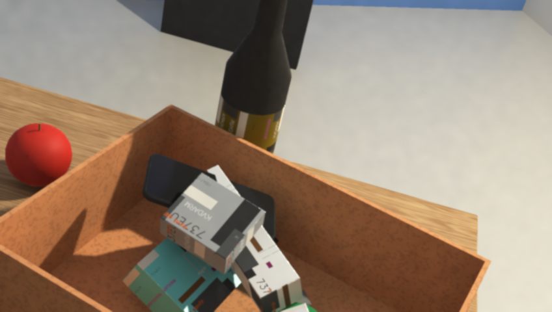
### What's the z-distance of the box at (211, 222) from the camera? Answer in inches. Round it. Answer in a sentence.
Its depth is about 30 in.

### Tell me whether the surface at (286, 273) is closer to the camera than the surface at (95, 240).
Yes.

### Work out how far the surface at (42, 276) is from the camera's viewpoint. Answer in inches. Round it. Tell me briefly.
27 in.

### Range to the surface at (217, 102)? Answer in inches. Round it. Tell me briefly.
Somewhere near 115 in.

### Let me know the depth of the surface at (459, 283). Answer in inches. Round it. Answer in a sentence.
That's 33 in.

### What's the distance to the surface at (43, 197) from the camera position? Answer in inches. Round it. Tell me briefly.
About 30 in from the camera.

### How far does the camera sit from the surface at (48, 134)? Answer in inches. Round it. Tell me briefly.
Estimated at 36 in.

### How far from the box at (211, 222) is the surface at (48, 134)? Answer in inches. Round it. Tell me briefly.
Just about 10 in.

